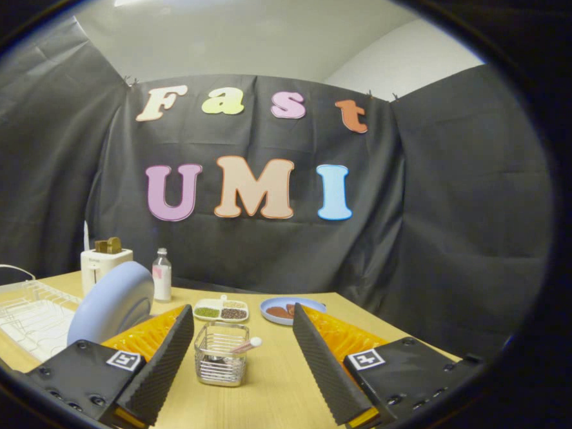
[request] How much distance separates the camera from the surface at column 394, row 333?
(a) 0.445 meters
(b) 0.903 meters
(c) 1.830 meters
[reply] a
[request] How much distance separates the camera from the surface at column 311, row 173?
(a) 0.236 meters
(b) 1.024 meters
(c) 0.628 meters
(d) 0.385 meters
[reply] b
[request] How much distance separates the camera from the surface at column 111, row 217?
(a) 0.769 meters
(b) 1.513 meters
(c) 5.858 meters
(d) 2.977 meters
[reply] a
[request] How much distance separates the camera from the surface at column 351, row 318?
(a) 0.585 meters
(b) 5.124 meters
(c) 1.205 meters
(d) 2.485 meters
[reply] a
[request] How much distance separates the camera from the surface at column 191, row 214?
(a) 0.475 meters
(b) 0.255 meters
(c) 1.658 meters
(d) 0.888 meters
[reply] d
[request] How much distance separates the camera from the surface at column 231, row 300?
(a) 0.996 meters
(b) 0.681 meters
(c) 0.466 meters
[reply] b
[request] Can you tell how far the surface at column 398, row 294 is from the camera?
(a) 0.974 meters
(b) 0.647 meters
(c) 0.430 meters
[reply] a
